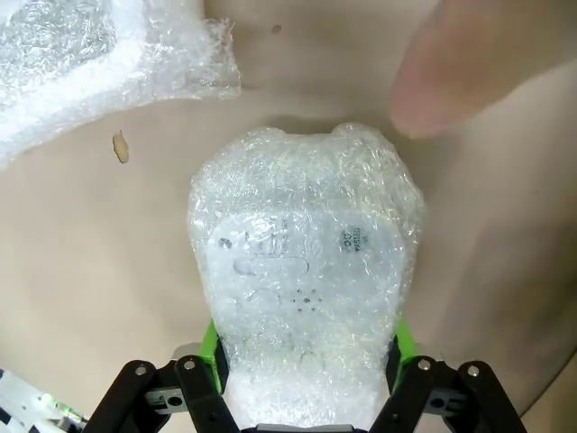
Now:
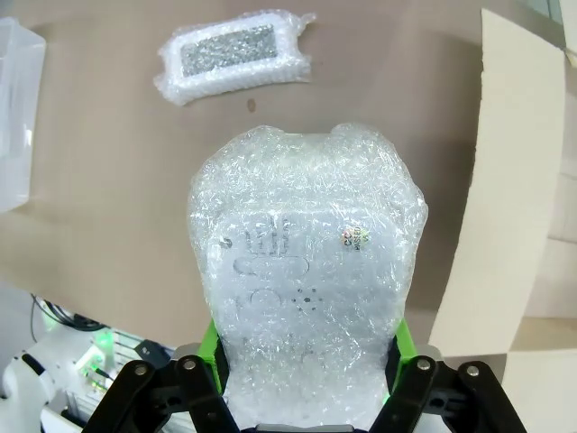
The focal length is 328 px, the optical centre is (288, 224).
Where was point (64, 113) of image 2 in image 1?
out of view
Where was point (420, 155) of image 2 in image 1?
[502, 259]
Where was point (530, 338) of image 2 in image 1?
out of view
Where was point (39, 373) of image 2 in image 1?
[6, 422]
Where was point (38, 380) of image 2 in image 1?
[6, 428]
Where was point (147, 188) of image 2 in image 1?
[21, 275]
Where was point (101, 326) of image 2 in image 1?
hidden
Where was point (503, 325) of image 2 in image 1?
out of view
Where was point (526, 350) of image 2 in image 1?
out of view
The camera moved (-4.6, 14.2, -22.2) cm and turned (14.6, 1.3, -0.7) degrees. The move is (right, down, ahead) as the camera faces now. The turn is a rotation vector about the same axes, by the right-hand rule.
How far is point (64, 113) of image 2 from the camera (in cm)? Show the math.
Match in image 1: out of view, so can't triangulate
Depth by eye ≈ 40.2 cm
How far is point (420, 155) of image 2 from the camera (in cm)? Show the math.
Match in image 1: (502, 259)
Lens distortion: too large to triangulate
Depth by eye ≈ 36.7 cm
